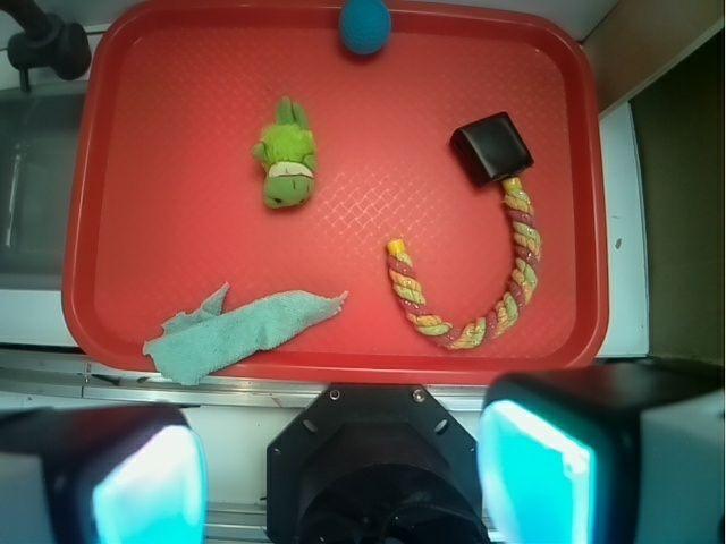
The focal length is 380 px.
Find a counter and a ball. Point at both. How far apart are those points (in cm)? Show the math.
Counter: pixel (622, 227), depth ≈ 30.0 cm
Ball: pixel (364, 25), depth ≈ 28.0 cm
Gap in the image plane ≈ 26.5 cm
Depth gap = 30.0 - 28.0 = 2.0 cm
Total distance = √(gap in the image plane² + depth gap²) = √(26.5² + 2.0²) = 26.6 cm
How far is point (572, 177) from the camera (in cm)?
29.7
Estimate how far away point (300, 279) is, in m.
0.284
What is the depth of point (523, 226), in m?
0.281
